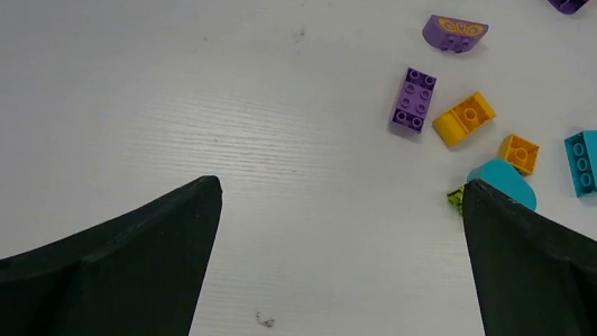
- Which direction, left or right, should a viewer glance to move from the cyan lego at (585, 146) over to the purple lego at (418, 85) in this picture?
- Left
- Suppose the photo fades out column by column, beginning on the left. Is the cyan lego at (585, 146) gone before the middle of the picture?
- No
